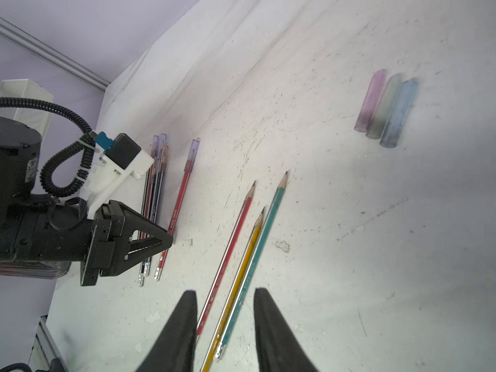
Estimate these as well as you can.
Operator: Should you shift left or right to be lined up with the green pencil seen at (281,189)? Format: JSON
Robot: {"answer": "right"}
Operator: Should you shift left or right to be lined up with the yellow pencil seen at (252,242)? Format: JSON
Robot: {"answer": "right"}
Operator: Should you shift left or right to be lined up with the red pencil seen at (252,190)? Format: JSON
Robot: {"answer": "right"}
